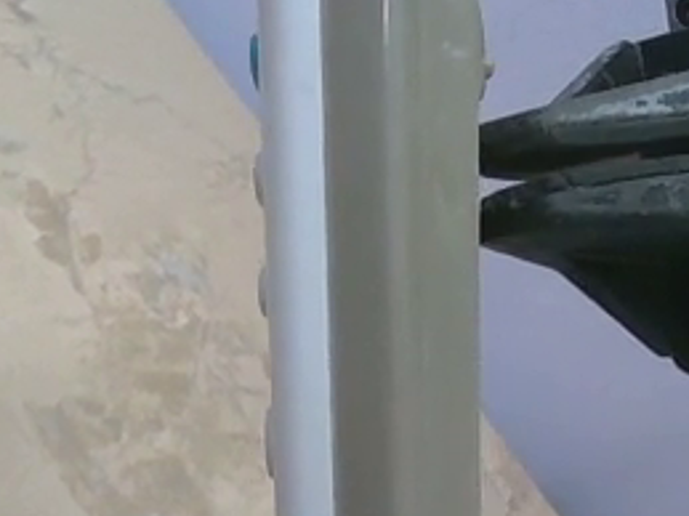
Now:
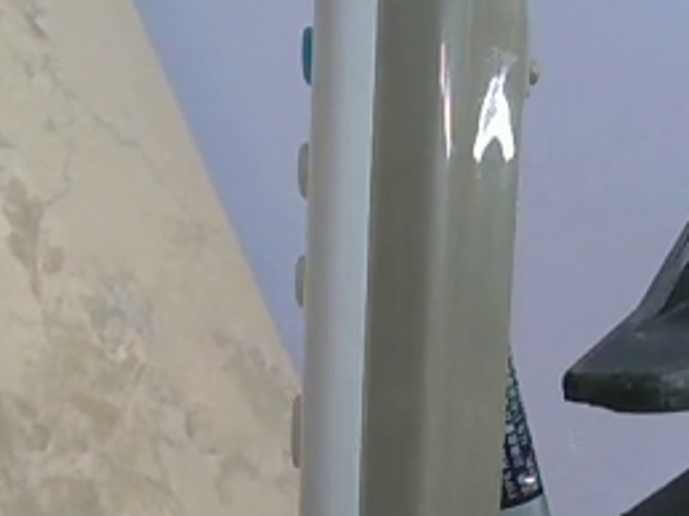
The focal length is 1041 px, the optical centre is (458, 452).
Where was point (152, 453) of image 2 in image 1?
[234, 409]
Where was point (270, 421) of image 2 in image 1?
hidden
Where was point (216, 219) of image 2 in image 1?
[259, 145]
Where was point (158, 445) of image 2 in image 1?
[238, 399]
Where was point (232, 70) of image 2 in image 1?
out of view
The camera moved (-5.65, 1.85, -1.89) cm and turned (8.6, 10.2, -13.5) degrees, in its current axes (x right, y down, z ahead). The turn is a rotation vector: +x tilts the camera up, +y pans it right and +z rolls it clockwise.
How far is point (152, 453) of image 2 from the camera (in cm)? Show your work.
In image 1: (234, 409)
Lens distortion: small
Corrected for the turn = (234, 409) rotated by (-8.6, -10.2, 13.5) degrees = (30, 490)
Shift in x = 30 - 152 = -122 px
Pixels from centre = 30 - 458 = -428 px
Depth = (focal length * move right - pixels from centre * move ahead) / shift = (1041 * (-5.65) - (-428) * (-1.89)) / (-122) = (-5881.65 - 808.92) / (-122) = -6690.57 / (-122) = 54.8 cm
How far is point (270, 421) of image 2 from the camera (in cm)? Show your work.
In image 1: hidden, so can't triangulate
Depth by eye ~ 71.1 cm
